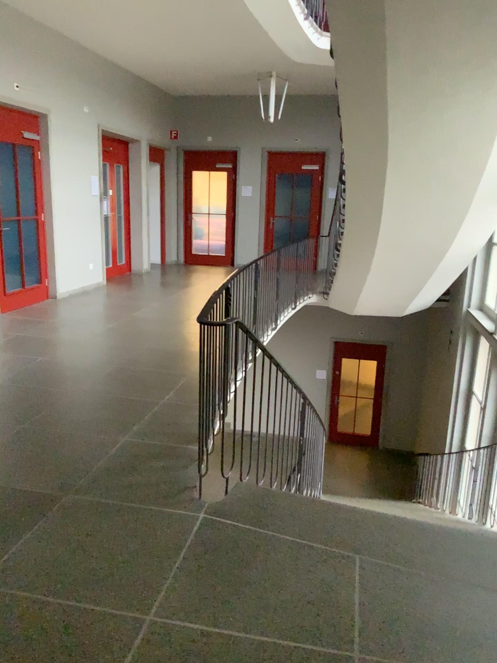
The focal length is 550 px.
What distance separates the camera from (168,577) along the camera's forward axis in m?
2.14

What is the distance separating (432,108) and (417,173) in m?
0.75

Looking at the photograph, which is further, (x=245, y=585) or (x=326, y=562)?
(x=326, y=562)

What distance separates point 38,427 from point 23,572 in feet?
4.71

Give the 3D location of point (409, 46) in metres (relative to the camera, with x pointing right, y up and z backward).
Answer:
(1.00, 1.72, -3.41)

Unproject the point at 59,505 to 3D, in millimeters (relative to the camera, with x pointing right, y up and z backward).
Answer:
(-890, -856, -2605)

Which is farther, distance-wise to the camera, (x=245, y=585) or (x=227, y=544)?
(x=227, y=544)

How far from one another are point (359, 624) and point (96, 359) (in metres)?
3.45

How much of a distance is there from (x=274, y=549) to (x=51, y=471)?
4.27ft

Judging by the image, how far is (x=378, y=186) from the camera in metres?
4.64

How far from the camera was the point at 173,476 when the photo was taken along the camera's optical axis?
115 inches

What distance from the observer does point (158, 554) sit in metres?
2.28

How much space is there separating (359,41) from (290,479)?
299 cm

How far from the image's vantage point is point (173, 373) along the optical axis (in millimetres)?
4559

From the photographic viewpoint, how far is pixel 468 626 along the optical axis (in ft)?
6.40

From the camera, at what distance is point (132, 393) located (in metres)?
4.08

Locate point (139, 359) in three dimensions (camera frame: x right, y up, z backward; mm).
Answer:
(-956, -318, -4883)

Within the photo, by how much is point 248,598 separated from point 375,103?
3.34 meters

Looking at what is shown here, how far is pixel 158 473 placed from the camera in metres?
2.94

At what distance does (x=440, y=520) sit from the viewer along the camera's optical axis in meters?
2.63
